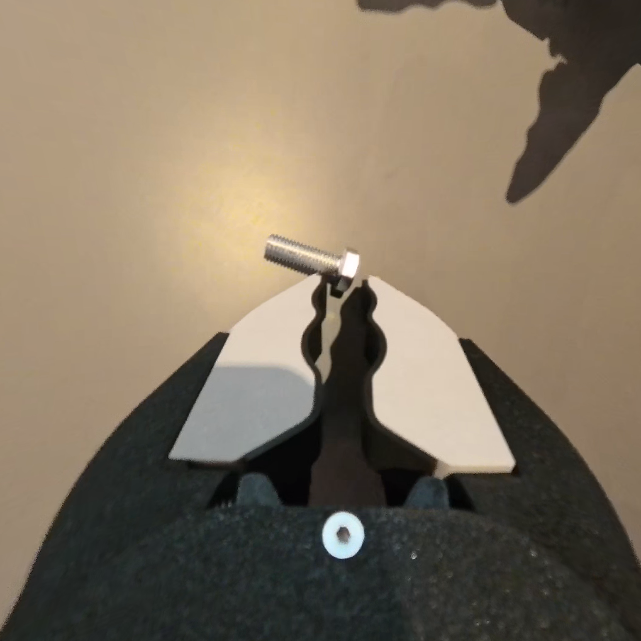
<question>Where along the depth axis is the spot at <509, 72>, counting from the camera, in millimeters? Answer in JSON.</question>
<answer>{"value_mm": 170}</answer>
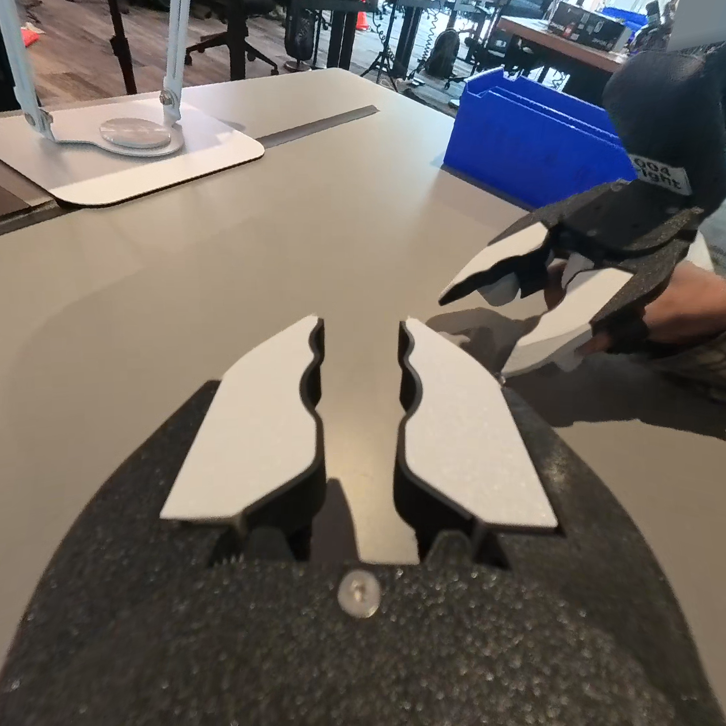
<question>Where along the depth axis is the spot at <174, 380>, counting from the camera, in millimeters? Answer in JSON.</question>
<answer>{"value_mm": 212}</answer>
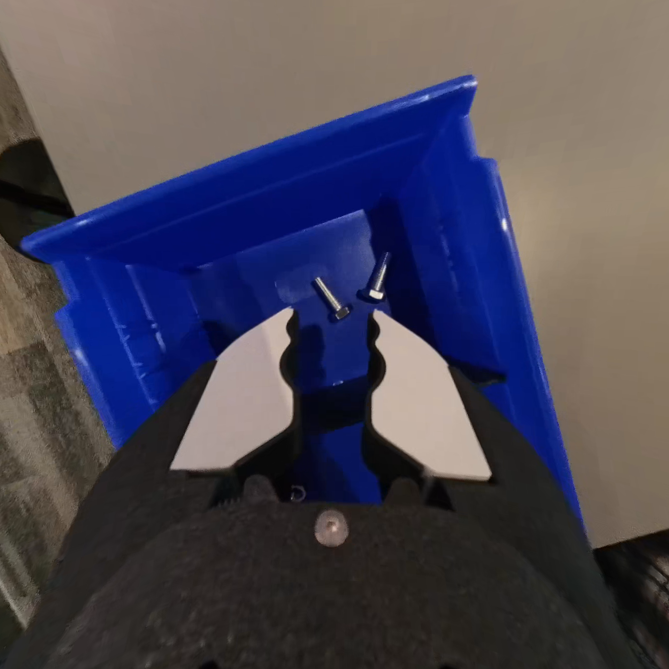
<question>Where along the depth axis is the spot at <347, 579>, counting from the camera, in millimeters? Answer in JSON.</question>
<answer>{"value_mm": 43}</answer>
